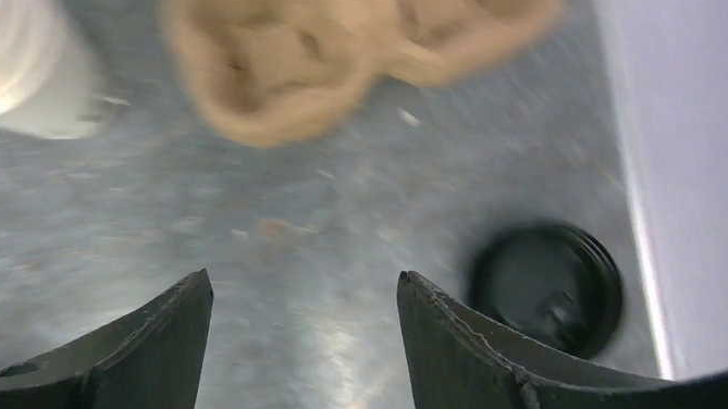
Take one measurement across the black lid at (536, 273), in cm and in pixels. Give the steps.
True size ≈ 9.2 cm
Edge pixels: (485, 248), (622, 316)
Apparent size = sqrt((622 - 485)^2 + (316 - 248)^2) = 153 px
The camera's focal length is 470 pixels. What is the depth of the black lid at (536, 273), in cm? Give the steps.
Depth = focal length * true size / apparent size = 470 * 9.2 / 153 = 28.3 cm
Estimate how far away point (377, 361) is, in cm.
32.7
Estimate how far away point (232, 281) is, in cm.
32.4
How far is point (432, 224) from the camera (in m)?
0.33
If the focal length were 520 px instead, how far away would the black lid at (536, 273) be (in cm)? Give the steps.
Depth = focal length * true size / apparent size = 520 * 9.2 / 153 = 31.3 cm
